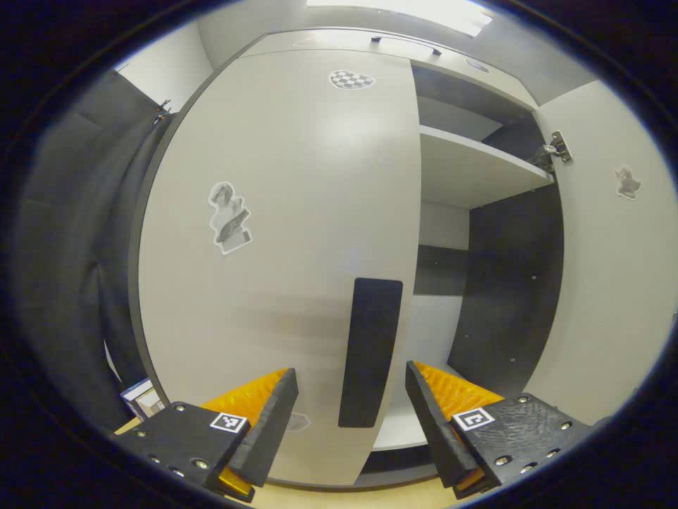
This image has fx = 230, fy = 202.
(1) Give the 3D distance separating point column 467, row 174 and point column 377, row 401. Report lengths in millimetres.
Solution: It comes to 337 millimeters.
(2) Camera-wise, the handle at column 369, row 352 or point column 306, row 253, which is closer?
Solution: Looks like the handle at column 369, row 352.
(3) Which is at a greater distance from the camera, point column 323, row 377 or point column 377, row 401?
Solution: The more distant is point column 323, row 377.
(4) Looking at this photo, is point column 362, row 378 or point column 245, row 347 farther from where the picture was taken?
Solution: I'd go with point column 245, row 347.
